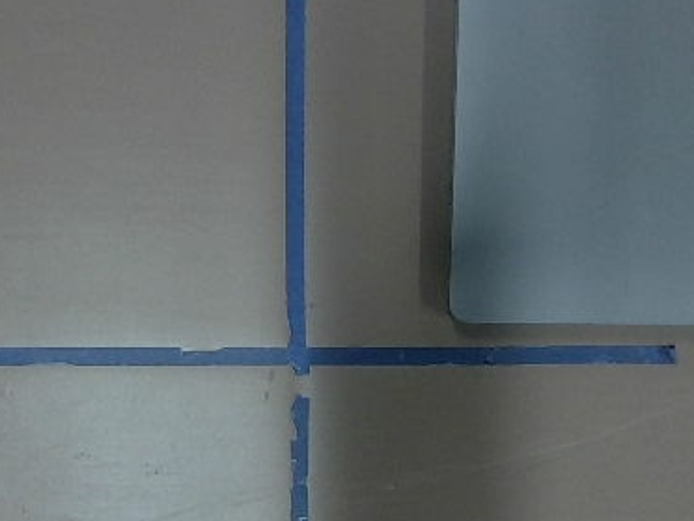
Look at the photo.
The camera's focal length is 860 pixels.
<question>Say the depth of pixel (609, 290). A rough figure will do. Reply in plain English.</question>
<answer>Roughly 46 cm from the viewpoint.</answer>
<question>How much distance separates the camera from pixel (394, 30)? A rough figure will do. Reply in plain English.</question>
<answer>I'd estimate 45 cm.</answer>
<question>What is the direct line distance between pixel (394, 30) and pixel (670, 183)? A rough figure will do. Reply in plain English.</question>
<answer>The distance is about 16 cm.</answer>
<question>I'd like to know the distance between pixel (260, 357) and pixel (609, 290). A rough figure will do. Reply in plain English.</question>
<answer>Estimated: 19 cm.</answer>
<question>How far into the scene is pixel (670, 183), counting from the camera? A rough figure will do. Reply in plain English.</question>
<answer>About 46 cm.</answer>
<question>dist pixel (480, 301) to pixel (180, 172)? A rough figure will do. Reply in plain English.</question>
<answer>approx 17 cm</answer>
